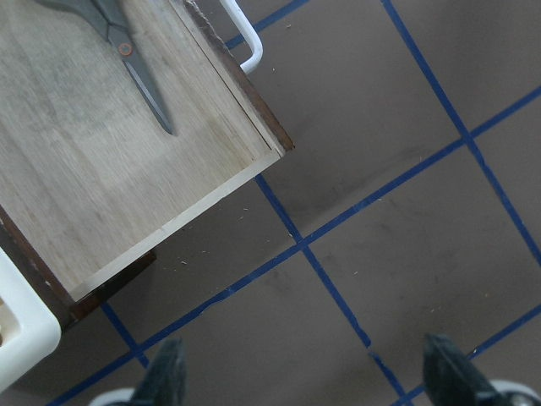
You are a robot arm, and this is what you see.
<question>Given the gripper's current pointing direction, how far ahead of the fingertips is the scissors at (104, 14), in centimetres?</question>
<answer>18.9</answer>
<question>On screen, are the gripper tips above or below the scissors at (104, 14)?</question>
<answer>below</answer>
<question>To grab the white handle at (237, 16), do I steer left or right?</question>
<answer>left</answer>
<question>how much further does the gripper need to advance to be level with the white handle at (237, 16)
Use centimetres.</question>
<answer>18.0</answer>
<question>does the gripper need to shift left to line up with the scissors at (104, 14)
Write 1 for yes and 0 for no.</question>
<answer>1</answer>
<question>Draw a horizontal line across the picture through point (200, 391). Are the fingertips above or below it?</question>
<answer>above</answer>
